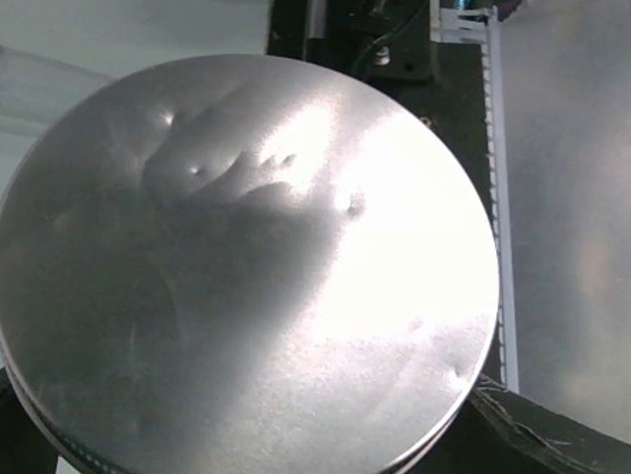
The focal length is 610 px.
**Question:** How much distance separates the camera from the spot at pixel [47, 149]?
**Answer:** Roughly 99 millimetres.

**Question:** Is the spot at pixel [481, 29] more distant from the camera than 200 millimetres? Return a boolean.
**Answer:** True

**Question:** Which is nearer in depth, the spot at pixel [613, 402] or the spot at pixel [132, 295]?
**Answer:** The spot at pixel [132, 295].

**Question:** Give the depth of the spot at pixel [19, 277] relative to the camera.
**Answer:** Roughly 87 millimetres.

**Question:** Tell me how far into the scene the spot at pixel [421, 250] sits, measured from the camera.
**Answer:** Roughly 100 millimetres.

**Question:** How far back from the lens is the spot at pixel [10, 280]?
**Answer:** Roughly 87 millimetres.

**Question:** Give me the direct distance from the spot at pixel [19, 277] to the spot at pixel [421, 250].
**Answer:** Roughly 63 millimetres.

